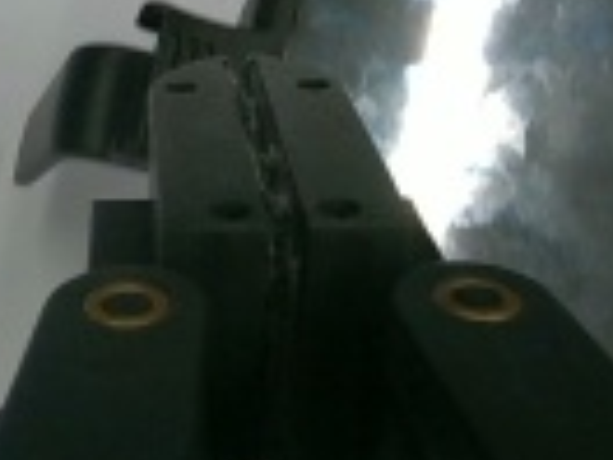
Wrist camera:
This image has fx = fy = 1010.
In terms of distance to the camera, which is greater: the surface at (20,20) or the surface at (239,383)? the surface at (20,20)
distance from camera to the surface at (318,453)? 8.9 centimetres
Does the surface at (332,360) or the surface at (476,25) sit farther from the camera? the surface at (476,25)
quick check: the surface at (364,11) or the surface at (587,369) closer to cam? the surface at (587,369)
